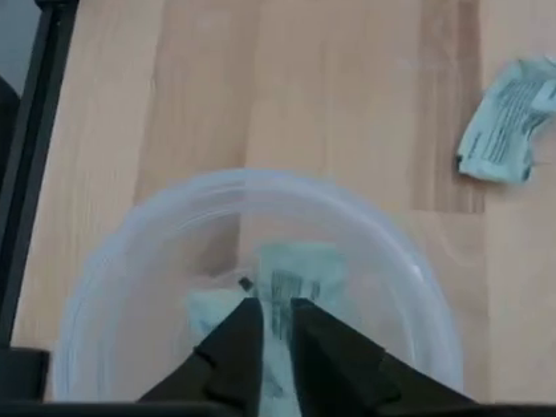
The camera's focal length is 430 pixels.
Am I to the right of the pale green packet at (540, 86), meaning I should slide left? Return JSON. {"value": false}
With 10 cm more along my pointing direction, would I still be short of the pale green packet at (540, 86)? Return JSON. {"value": false}
